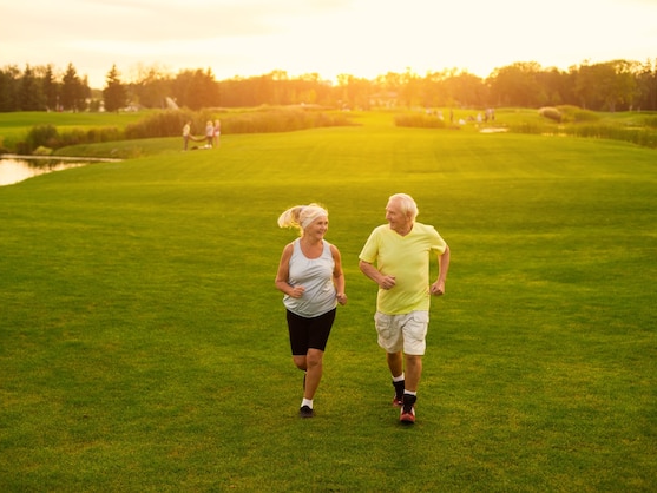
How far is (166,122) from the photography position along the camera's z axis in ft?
242

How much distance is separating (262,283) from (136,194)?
1497 cm

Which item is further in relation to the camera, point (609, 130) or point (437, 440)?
point (609, 130)

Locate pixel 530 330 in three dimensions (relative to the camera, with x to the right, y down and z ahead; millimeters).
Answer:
(3191, 1334, 12049)

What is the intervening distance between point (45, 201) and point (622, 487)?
24.1 m

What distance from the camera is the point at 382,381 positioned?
31.6 ft

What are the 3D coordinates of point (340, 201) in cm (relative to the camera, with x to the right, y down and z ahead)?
(40, -154, 2568)

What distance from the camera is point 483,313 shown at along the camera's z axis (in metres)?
13.2

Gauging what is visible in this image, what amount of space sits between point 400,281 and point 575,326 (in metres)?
5.34

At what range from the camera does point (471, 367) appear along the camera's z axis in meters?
10.2

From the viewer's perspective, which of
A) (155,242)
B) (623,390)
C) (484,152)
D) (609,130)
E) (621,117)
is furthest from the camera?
(621,117)

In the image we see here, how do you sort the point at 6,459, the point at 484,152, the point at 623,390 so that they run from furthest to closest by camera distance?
the point at 484,152 > the point at 623,390 > the point at 6,459

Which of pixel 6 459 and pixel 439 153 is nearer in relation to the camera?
pixel 6 459

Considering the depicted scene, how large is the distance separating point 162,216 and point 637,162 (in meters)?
22.6

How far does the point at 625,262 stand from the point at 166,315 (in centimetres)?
1058

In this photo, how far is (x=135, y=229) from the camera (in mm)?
21025

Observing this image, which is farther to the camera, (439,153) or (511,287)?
(439,153)

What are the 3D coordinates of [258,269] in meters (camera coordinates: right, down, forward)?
(-1.53, 0.51, 16.70)

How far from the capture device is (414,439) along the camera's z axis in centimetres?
762

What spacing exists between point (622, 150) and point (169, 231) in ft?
86.7

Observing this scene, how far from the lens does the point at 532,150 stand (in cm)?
4008

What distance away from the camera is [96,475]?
6.76 meters

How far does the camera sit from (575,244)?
19.5m
